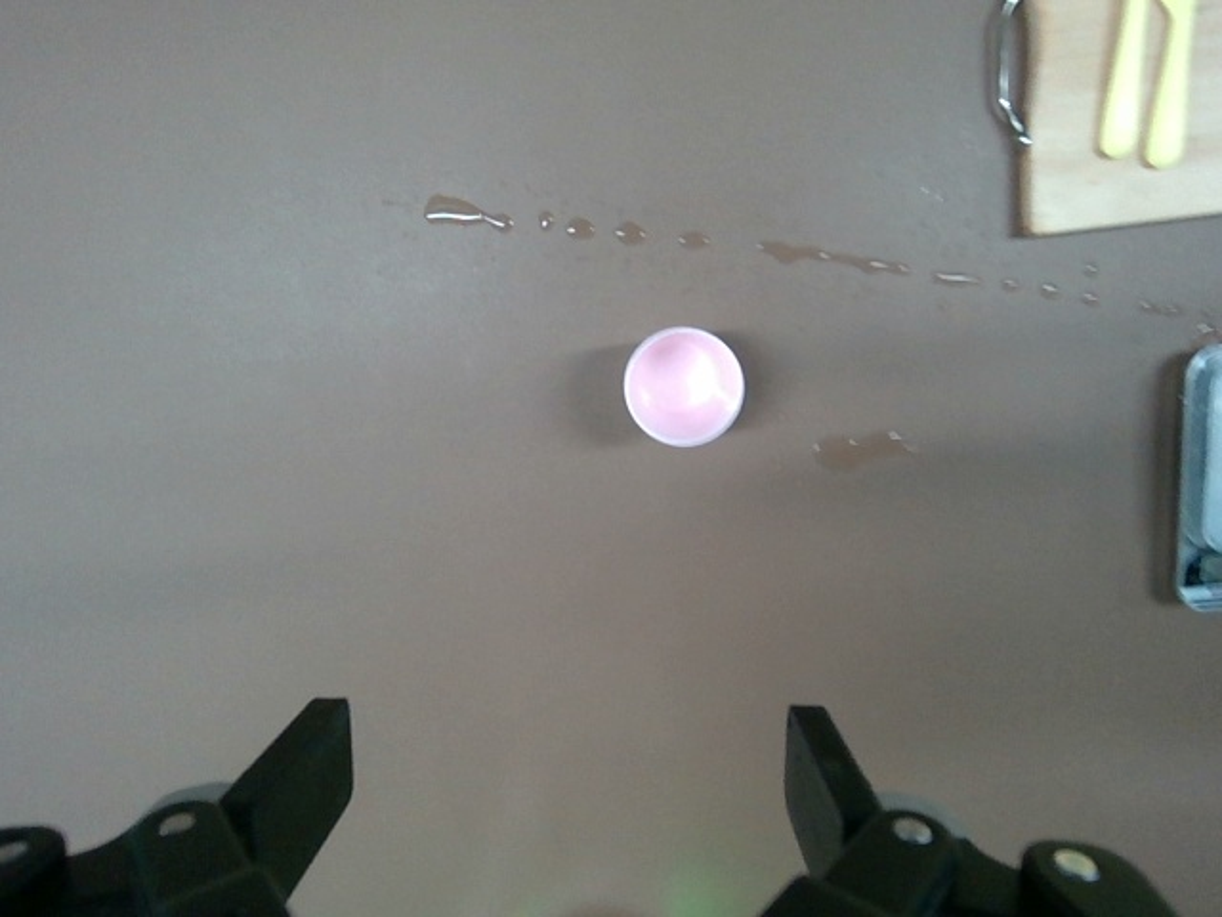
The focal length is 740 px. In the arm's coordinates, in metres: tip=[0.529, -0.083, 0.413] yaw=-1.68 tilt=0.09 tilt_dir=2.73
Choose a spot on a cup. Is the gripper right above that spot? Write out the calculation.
Cup: at (684, 386)
Spot straight below the gripper: (618, 450)
Error right in the picture ~ 0.050 m
Error up in the picture ~ 0.052 m
Picture right, in the arm's axes = (cos(yaw), sin(yaw)) = (cos(-1.68), sin(-1.68)) = (-0.109, -0.994)
Picture up, in the arm's axes = (-sin(yaw), cos(yaw)) = (0.994, -0.109)
Move = error right * picture right + error up * picture up = 0.050 * (-0.109, -0.994) + 0.052 * (0.994, -0.109) = (0.046, -0.055) m
New position = tip + move = (0.529, -0.083) + (0.046, -0.055) = (0.575, -0.138) m
Length of the move = sqrt(0.046**2 + (-0.055)**2) = 0.072 m
Lined up (within 0.02 m)? 0.072 >= 0.02, so no
